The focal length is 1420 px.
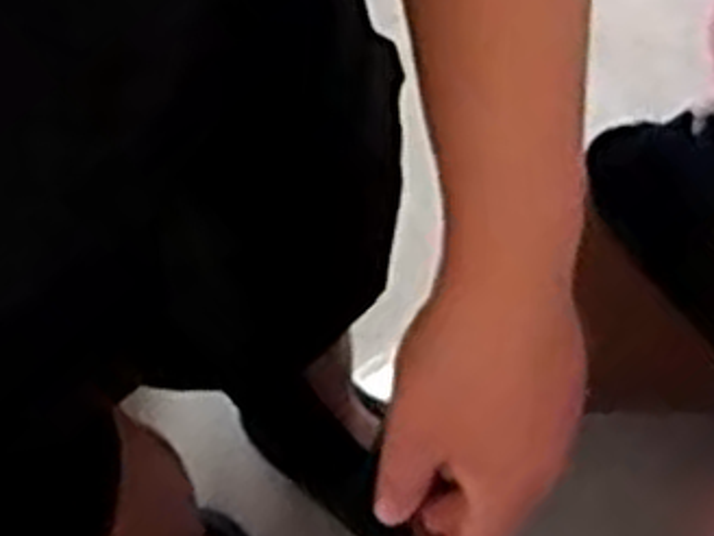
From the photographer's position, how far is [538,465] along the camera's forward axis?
54.8 cm

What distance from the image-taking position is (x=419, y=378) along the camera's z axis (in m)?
0.540

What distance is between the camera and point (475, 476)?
1.804 feet

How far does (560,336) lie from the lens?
53.0 cm

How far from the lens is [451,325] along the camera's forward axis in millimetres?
526

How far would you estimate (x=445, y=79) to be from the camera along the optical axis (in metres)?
0.479

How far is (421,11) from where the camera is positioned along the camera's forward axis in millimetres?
476

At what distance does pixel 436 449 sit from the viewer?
0.551 metres

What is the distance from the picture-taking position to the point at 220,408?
1.334 metres
